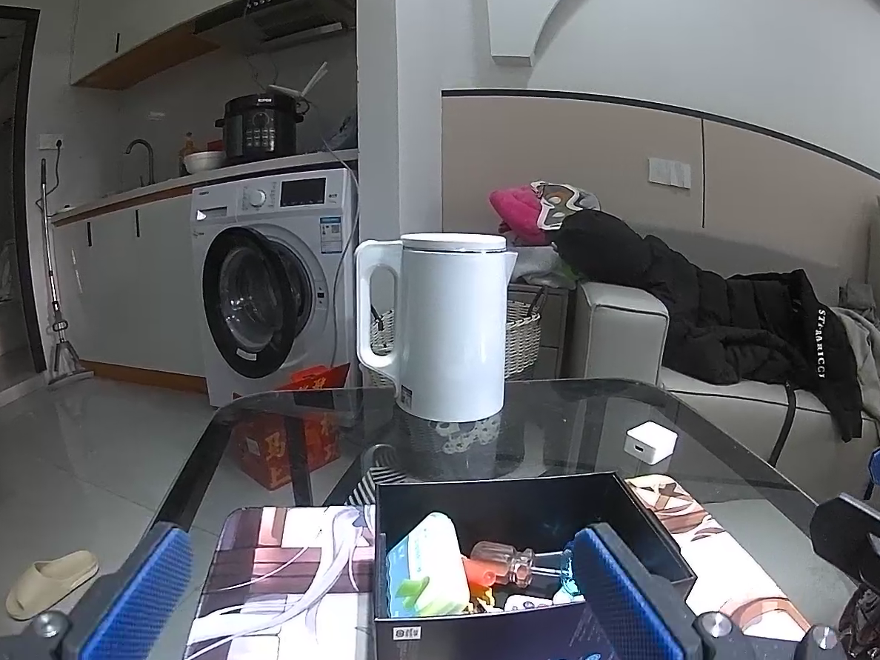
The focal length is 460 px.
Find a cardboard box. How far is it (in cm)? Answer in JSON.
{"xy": [518, 648], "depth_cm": 20.5}
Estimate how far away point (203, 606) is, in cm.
27.0
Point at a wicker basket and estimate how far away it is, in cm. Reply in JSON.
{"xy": [523, 327], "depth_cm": 106.7}
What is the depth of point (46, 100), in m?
1.511
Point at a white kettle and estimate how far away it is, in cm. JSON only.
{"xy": [444, 364], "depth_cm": 53.4}
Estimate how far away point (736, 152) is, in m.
1.125
